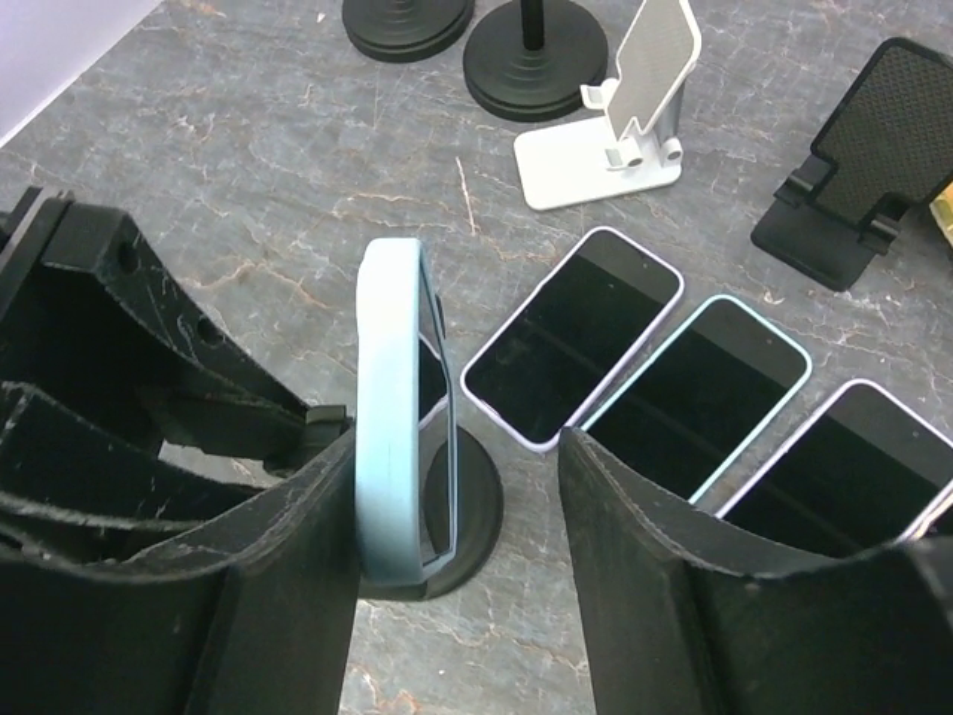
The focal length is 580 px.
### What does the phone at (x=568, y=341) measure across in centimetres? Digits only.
7.4

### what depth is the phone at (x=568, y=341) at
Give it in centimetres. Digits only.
37.1

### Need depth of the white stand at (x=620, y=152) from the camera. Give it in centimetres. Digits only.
37.5

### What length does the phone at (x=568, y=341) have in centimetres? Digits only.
15.0

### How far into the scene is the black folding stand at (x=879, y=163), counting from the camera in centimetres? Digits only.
30.9

